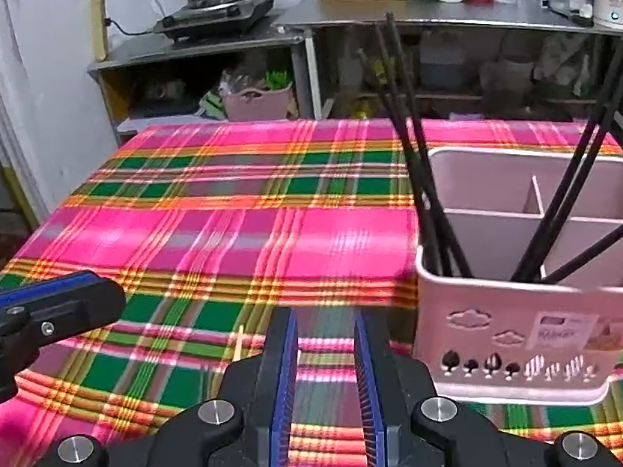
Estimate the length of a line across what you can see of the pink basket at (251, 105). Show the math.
Real size ~ 21.3 cm
Opposite edges: (224, 106), (291, 102)
Apparent size = sqrt((291 - 224)**2 + (106 - 102)**2) = 67 px
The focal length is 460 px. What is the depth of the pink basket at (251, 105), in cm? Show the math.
Distance = focal length * real size / apparent size = 460 * 21.3 / 67 = 146.2 cm
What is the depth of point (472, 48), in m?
1.50
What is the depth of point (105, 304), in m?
0.17
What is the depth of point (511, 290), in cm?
22.9
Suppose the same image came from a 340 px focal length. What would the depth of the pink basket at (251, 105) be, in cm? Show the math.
Distance = focal length * real size / apparent size = 340 * 21.3 / 67 = 108.1 cm
